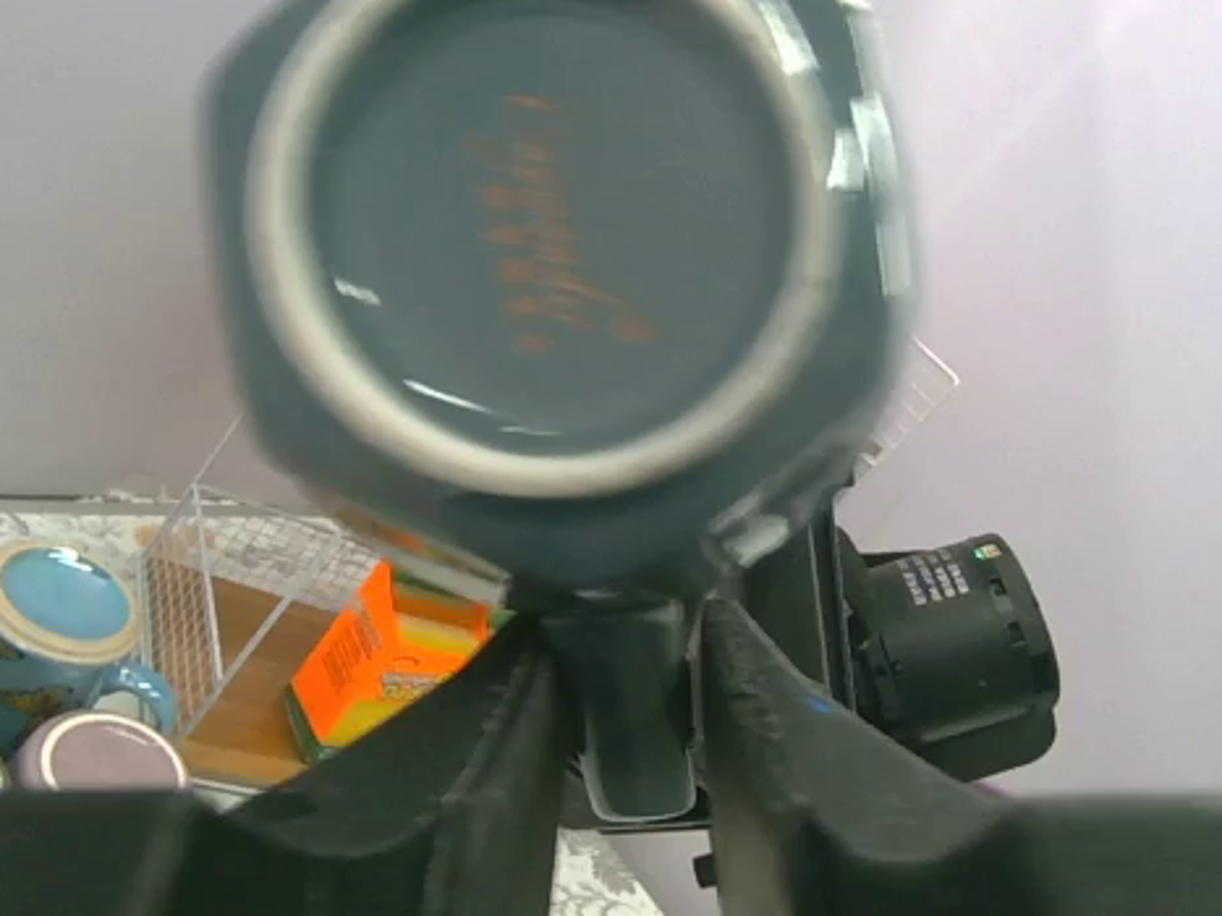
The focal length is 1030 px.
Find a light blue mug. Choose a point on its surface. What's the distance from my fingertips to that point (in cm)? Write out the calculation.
Where the fingertips would meet: at (634, 618), depth ≈ 14.9 cm
Light blue mug: at (32, 639), depth ≈ 48.4 cm
Forward = object depth - fingertip depth = 48.4 - 14.9 = 33.5 cm
Right of the fingertips ≈ -29.0 cm
Down from the fingertips ≈ 5.2 cm
Straight-line distance = √(forward² + right² + down²) = √(33.5² + (-29.0)² + 5.2²) = 44.6 cm
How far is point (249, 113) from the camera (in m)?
0.085
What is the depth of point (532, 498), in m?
0.086
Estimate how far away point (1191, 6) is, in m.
0.739
